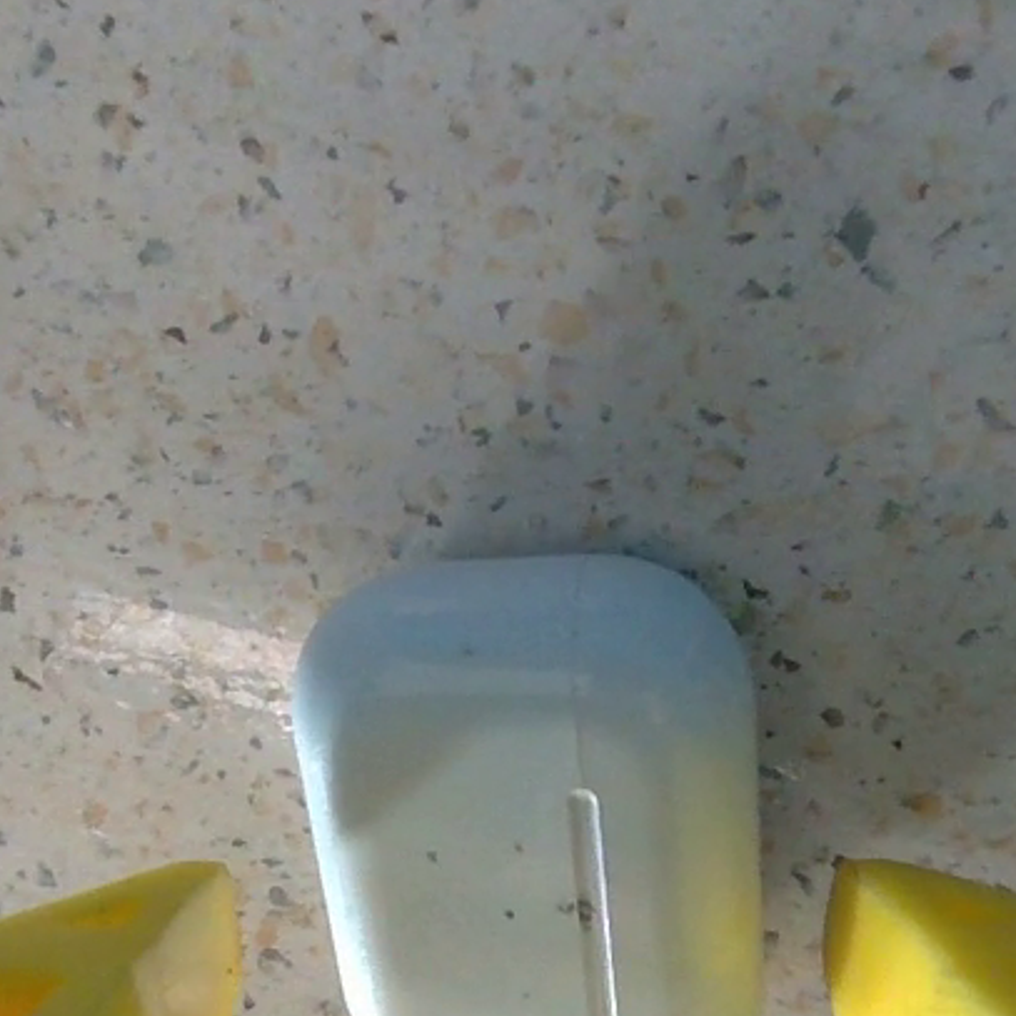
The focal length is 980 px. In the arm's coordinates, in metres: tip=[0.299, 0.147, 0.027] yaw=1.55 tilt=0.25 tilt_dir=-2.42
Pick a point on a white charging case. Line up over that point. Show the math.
White charging case: pixel (535, 825)
Spot straight below the gripper: (529, 912)
Offset right in the picture ≈ 0.001 m
Offset up in the picture ≈ 0.012 m
Picture right, in the arm's axes = (cos(yaw), sin(yaw)) = (cos(1.55), sin(1.55)) = (0.021, 1.000)
Picture up, in the arm's axes = (-sin(yaw), cos(yaw)) = (-1.000, 0.021)
Move = offset right * picture right + offset up * picture up = 0.001 * (0.021, 1.000) + 0.012 * (-1.000, 0.021) = (-0.012, 0.001) m
Target = tip + move = (0.299, 0.147) + (-0.012, 0.001) = (0.287, 0.148) m
Distance to move = sqrt((-0.012)^2 + 0.001^2) = 0.012 m
Lined up before the move (within 0.02 m)? 0.012 < 0.02, so yes
